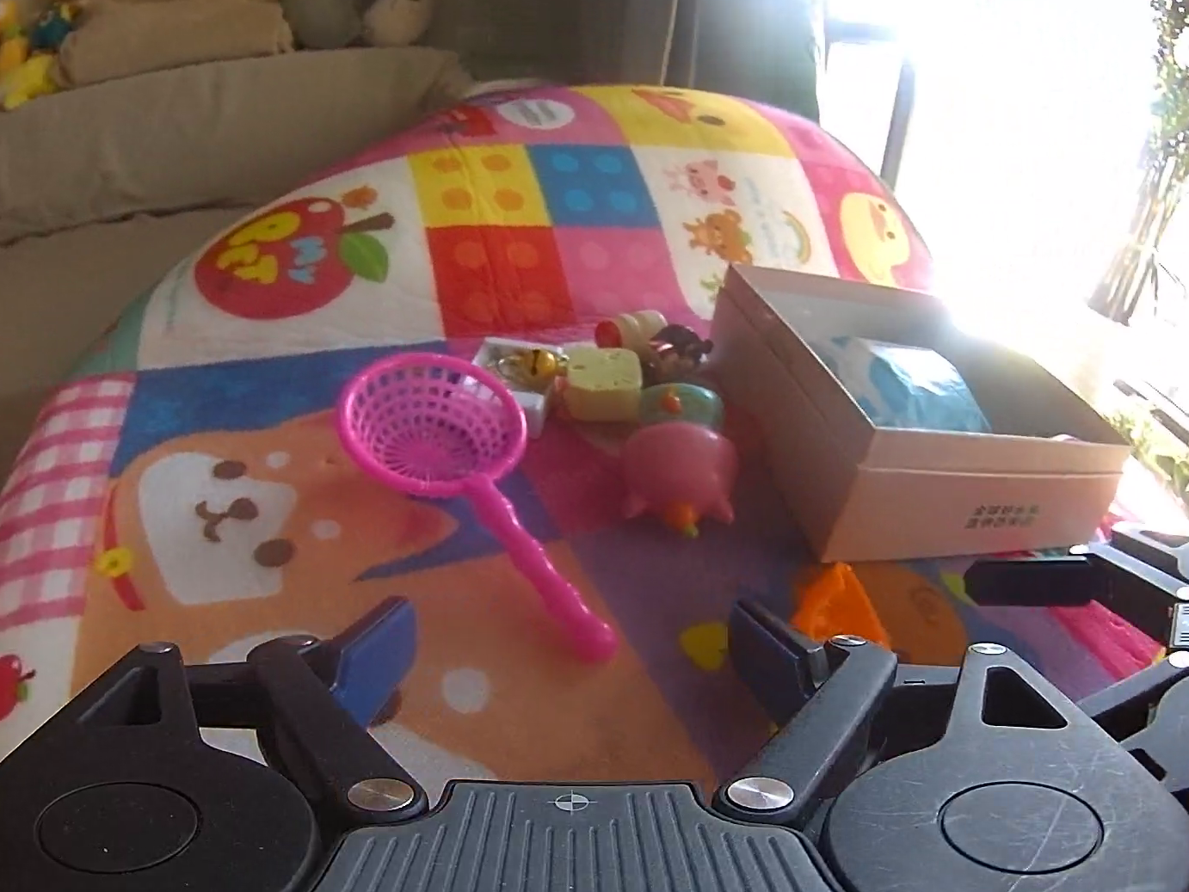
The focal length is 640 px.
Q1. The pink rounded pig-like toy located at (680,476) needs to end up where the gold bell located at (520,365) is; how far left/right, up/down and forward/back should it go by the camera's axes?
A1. 2.9in left, 2.3in up, 3.6in forward.

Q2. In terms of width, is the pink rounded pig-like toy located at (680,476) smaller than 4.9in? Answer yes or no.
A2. Yes.

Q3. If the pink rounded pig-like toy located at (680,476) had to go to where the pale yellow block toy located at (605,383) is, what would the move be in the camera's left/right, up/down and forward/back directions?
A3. 1.1in left, 1.8in up, 2.3in forward.

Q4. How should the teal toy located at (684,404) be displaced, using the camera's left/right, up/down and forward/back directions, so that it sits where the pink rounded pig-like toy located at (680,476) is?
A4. 0.2in left, 1.2in down, 0.9in back.

